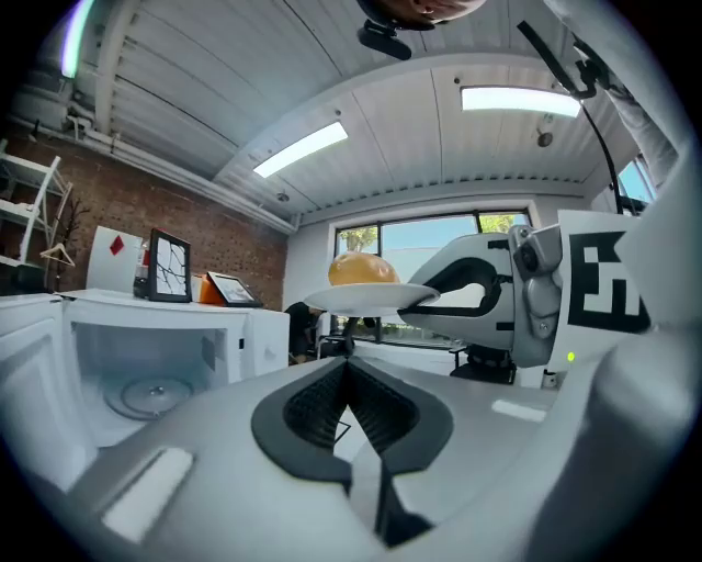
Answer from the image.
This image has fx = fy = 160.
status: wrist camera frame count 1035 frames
Distance, the spot at <369, 295> to pixel <297, 171>? A rough figure will do. Reply in plain English. Answer: Just about 9 ft.
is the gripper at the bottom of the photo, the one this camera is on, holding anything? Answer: no, the gripper at the bottom doesn't appear to be holding anything.
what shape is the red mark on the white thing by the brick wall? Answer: a diamond
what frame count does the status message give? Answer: the status message gives a count of 1035 frames.
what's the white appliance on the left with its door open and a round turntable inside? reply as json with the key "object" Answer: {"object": "microwave"}
